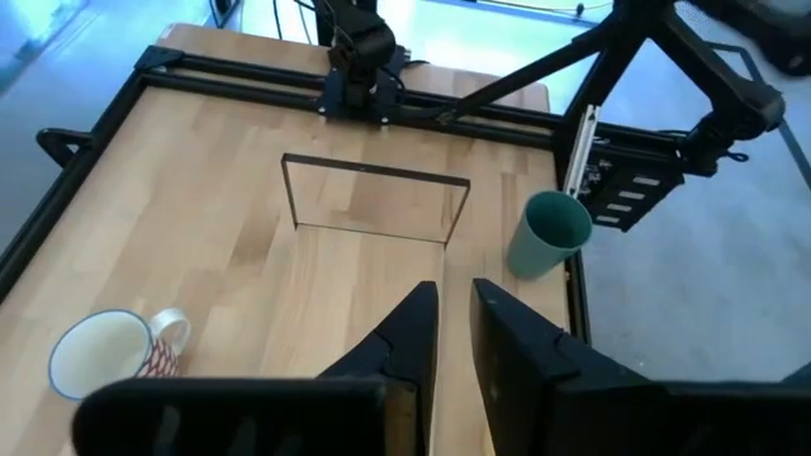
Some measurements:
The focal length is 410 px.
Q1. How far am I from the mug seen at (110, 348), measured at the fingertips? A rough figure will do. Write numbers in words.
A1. forty-three centimetres

